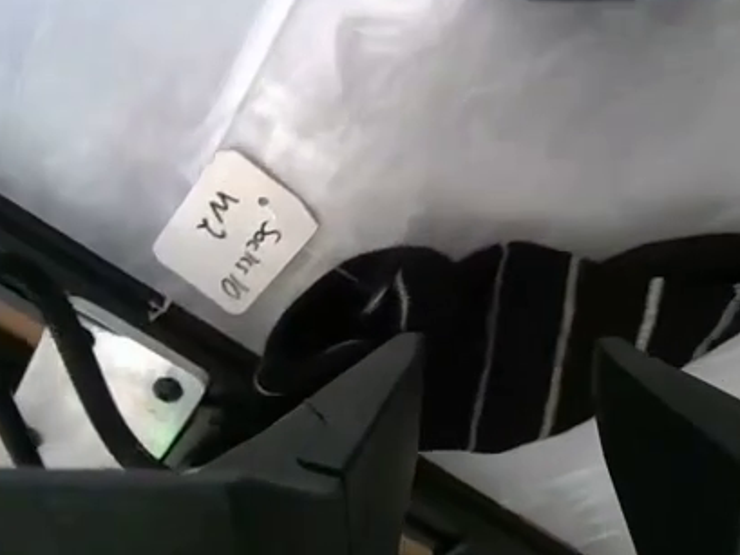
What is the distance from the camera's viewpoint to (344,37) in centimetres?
14.7

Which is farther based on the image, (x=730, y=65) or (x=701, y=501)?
(x=730, y=65)

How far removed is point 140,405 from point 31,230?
6.4 centimetres

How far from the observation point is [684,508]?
2.63 inches

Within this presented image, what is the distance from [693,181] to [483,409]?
92 mm

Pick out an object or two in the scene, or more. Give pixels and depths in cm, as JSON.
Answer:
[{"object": "paper tag", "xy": [232, 230], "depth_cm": 18.1}]

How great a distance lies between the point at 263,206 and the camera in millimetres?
175

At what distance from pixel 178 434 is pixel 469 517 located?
105 mm

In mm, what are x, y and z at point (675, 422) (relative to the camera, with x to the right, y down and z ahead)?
(38, 18, 68)

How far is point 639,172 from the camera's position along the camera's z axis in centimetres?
14.8

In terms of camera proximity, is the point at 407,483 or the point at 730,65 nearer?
the point at 407,483

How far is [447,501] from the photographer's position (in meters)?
0.208

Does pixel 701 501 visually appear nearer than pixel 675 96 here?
Yes

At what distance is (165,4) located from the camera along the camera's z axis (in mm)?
151

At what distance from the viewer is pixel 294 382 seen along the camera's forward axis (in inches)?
7.14

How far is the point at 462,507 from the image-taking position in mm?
209

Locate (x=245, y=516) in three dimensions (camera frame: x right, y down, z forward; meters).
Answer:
(-0.008, 0.016, 0.040)

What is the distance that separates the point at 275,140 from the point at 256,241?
0.033m
